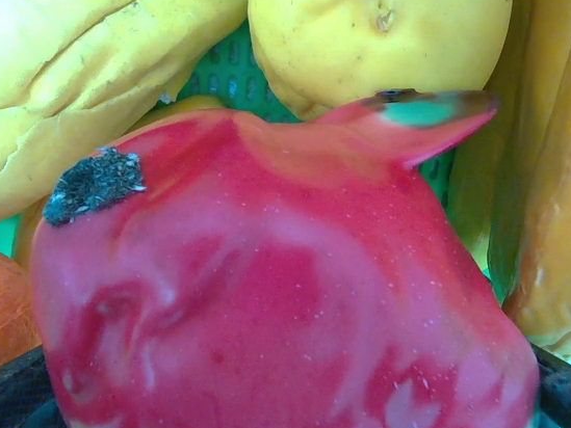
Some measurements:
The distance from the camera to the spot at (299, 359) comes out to 6.4 cm.
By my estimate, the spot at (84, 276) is 6.6 cm from the camera.
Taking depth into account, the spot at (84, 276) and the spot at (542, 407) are 8.3 cm apart.
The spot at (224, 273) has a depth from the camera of 6.6 cm.
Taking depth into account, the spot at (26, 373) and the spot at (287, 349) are 4.7 cm apart.
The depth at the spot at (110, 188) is 7.0 cm.
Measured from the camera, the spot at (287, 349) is 6.4 cm away.
